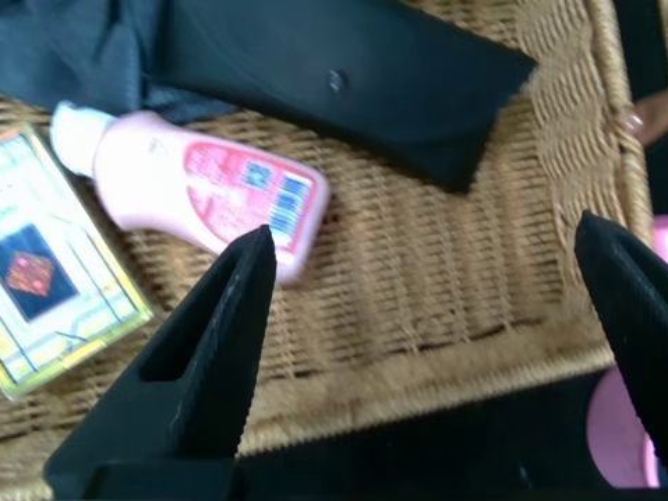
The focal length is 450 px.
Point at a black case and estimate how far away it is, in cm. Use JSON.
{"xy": [356, 84], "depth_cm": 19.8}
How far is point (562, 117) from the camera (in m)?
0.226
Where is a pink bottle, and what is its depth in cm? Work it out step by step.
Position in the image: (202, 182)
Opposite edges: (50, 140), (315, 232)
Apparent size = sqrt((315 - 50)**2 + (232 - 140)**2) = 281 px
Real size ~ 11.4 cm
Distance from the camera = focal length * real size / apparent size = 450 * 11.4 / 281 = 18.3 cm
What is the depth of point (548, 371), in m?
0.180
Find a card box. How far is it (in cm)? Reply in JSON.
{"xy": [35, 258], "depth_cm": 18.2}
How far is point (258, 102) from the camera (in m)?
0.202
